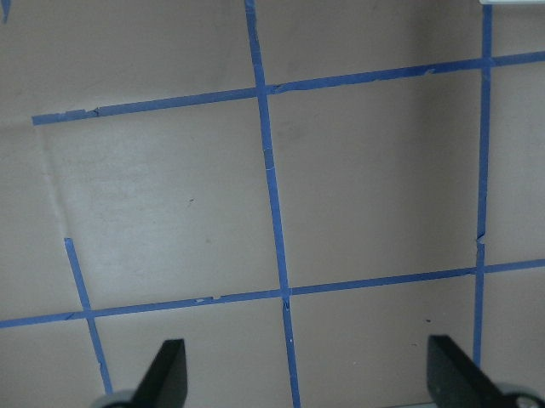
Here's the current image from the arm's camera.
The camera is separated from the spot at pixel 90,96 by 42.2 centimeters.
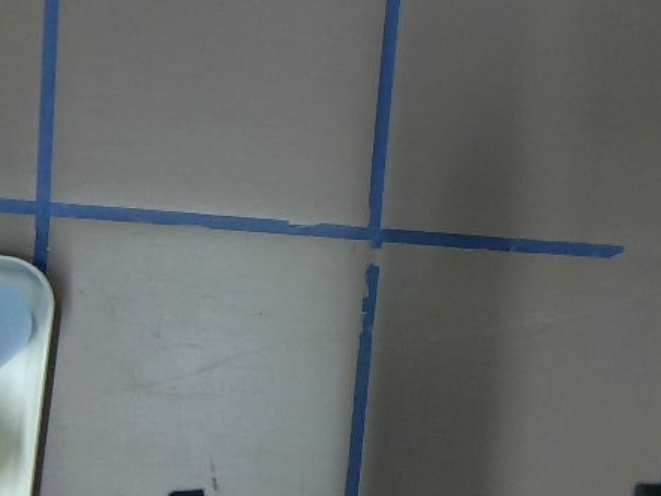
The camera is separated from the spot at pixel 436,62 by 50.0 centimeters.
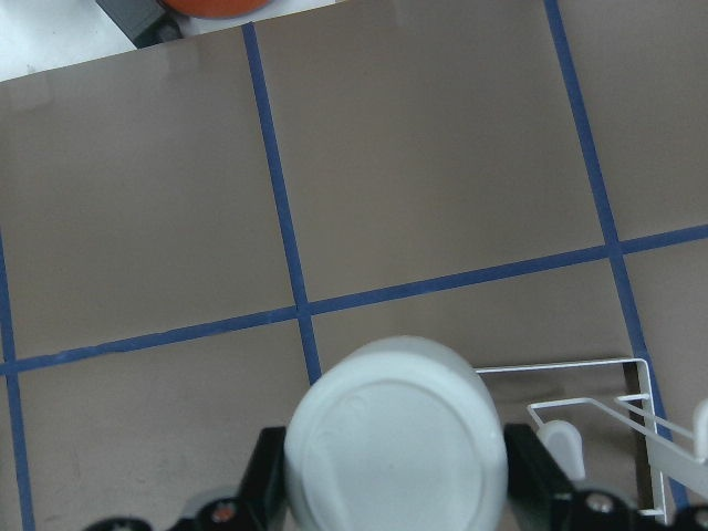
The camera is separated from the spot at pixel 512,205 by 38.8 centimeters.
